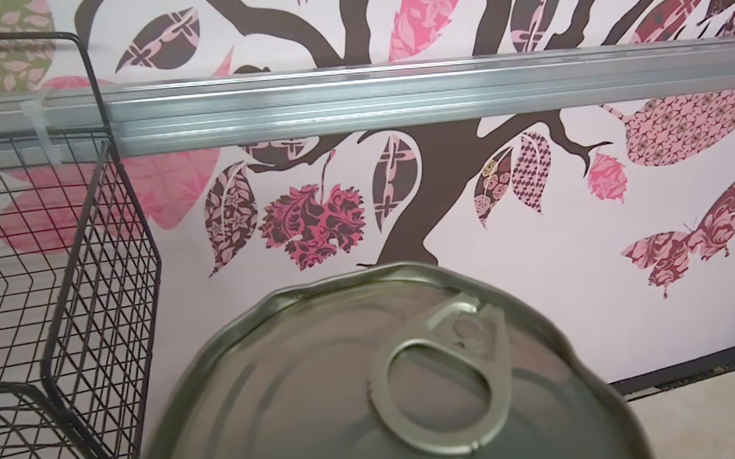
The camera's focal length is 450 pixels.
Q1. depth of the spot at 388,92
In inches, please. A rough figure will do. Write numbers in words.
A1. eleven inches

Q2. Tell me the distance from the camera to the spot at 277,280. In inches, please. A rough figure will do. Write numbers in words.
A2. fifteen inches

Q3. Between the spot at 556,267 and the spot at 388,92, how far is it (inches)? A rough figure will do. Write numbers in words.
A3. twelve inches

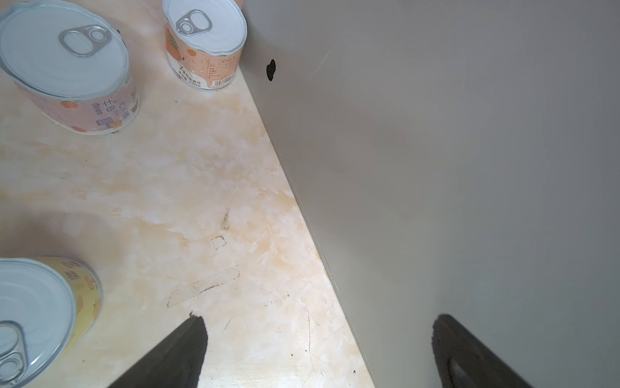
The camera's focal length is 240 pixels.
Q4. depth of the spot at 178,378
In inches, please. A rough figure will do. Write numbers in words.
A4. three inches

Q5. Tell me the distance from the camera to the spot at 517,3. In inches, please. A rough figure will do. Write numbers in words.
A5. four inches

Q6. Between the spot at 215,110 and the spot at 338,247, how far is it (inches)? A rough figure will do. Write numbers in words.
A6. eight inches

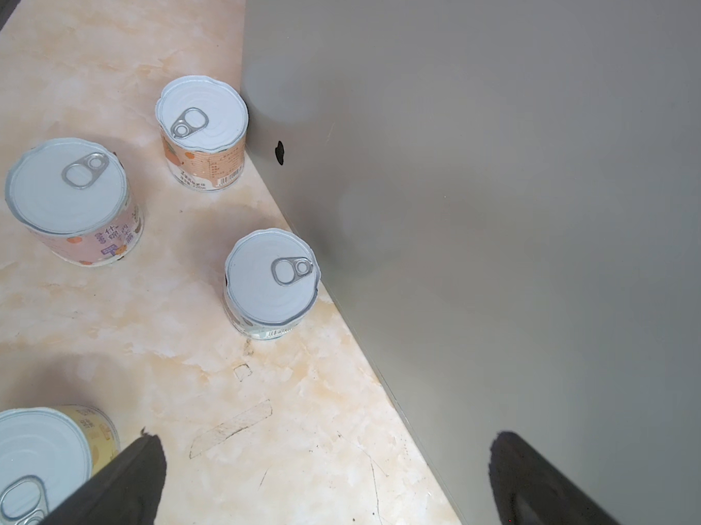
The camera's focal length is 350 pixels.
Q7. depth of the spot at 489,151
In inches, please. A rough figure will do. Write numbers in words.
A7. six inches

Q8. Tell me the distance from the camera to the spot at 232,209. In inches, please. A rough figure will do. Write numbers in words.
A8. thirteen inches

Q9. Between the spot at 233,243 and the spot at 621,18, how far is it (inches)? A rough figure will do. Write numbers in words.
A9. twelve inches

